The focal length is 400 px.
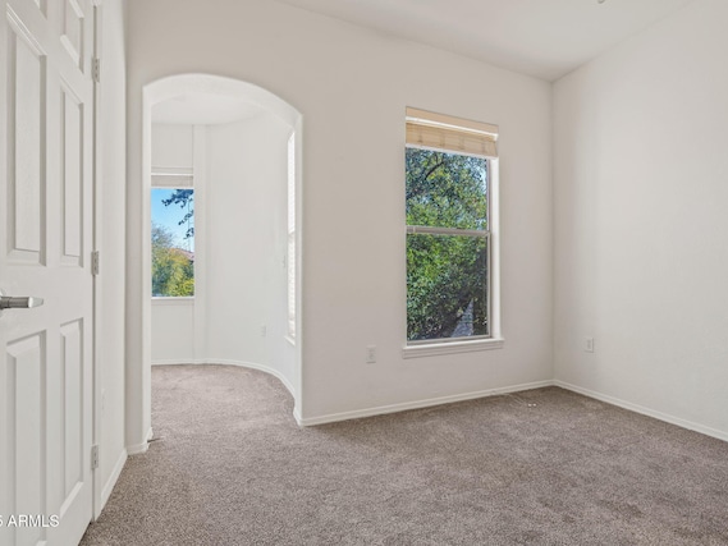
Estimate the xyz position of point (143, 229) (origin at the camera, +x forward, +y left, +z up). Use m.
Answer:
(2.45, 1.31, 0.26)

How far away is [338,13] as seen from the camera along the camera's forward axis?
2.83 m

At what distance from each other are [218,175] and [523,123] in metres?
3.42

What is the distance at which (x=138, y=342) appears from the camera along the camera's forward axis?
2413 mm

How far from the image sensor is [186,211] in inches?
194

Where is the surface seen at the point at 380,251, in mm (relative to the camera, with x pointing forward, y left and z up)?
(3033, -128, 164)

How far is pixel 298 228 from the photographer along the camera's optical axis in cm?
284

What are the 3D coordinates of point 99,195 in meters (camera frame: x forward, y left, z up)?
(1.79, 1.15, 0.34)

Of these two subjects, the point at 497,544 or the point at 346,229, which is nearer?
the point at 497,544

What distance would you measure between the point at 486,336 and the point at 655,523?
6.52 ft

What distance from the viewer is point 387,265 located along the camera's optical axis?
10.0ft

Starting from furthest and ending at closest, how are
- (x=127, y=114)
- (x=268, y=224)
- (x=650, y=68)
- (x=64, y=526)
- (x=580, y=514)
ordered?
(x=268, y=224)
(x=650, y=68)
(x=127, y=114)
(x=580, y=514)
(x=64, y=526)

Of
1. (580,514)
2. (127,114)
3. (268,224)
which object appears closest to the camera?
(580,514)

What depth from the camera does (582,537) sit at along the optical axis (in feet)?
5.14

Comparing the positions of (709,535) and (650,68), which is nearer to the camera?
(709,535)

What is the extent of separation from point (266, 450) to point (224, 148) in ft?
12.0

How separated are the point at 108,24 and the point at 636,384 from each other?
13.1 feet

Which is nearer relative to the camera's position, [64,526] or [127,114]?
[64,526]

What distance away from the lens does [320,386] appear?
2829 mm

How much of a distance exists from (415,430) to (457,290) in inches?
52.5

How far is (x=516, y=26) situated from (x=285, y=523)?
344 cm

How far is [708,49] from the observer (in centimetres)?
255

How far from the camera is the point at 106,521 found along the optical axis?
1.74 metres
